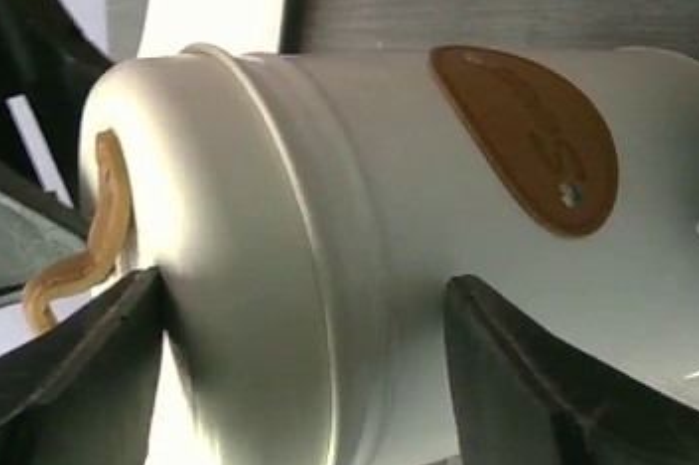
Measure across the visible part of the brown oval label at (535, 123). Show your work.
True span: about 4.7 cm
Edges: (487, 51), (601, 222)
Span in the image = sqrt((601 - 487)^2 + (222 - 51)^2) = 206 px
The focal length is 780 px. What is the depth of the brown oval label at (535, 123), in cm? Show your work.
Distance = focal length * true span / span in the image = 780 * 4.7 / 206 = 17.8 cm
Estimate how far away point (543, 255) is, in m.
0.158
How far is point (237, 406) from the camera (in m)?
0.132
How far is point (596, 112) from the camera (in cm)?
18.1
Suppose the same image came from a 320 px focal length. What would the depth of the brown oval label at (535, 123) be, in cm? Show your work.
Distance = focal length * true span / span in the image = 320 * 4.7 / 206 = 7.3 cm
